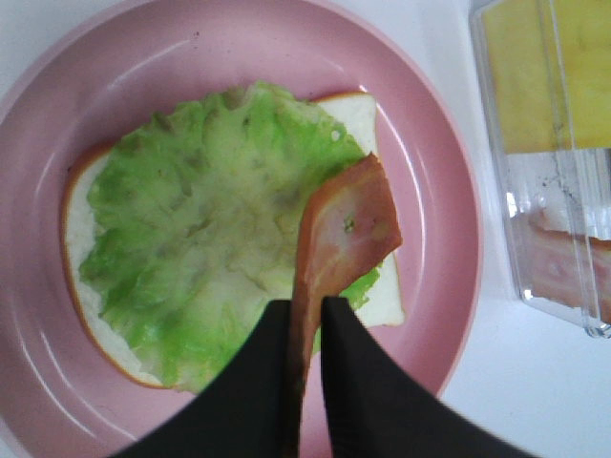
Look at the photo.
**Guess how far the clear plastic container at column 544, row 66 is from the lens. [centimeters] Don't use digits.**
Twenty-three centimetres.

